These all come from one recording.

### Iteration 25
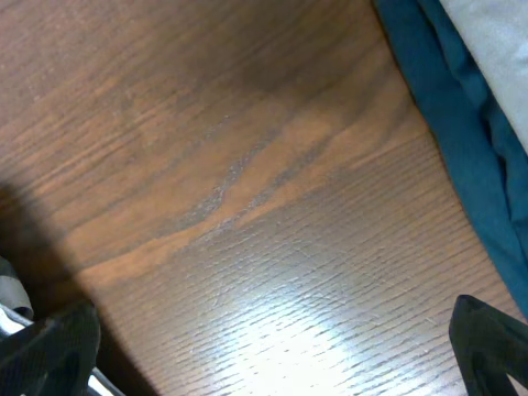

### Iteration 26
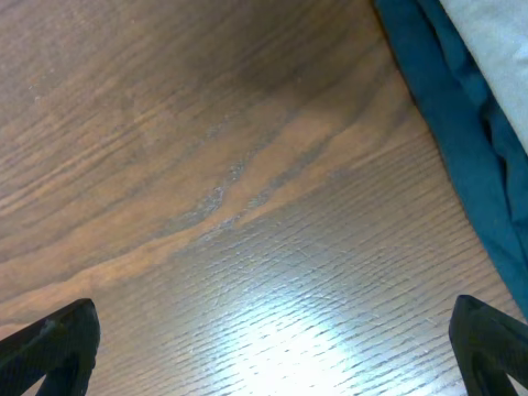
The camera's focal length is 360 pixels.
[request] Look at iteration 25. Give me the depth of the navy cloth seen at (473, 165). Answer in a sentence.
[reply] The distance from the camera to the navy cloth seen at (473, 165) comes out to 19.3 cm.
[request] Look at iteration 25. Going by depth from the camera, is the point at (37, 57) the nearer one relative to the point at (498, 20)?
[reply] No.
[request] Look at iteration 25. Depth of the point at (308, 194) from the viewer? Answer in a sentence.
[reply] From where the picture was taken, the point at (308, 194) is about 21.3 cm away.
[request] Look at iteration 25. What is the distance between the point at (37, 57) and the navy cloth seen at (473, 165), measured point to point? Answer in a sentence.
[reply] Measured point to point, the point at (37, 57) and the navy cloth seen at (473, 165) are 27.7 cm apart.
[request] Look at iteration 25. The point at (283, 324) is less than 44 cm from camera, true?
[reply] Yes.
